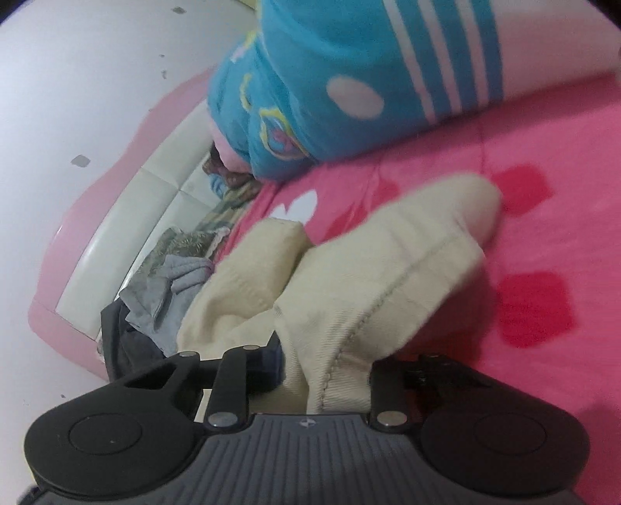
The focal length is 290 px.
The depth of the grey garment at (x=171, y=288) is 0.612 meters.
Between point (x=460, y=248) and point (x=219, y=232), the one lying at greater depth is point (x=219, y=232).
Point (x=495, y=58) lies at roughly 0.130 meters from the camera.
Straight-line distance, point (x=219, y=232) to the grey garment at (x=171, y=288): 0.259 meters.
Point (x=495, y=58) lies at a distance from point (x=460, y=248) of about 0.164 meters.
